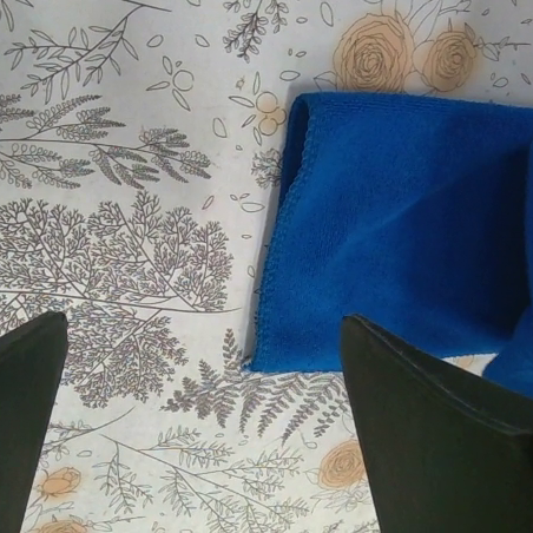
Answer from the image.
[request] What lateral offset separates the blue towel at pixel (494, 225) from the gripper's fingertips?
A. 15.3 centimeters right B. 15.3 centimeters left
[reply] A. 15.3 centimeters right
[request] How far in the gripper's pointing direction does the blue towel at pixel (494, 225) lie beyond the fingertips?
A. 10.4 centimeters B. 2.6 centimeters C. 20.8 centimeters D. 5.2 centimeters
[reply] A. 10.4 centimeters
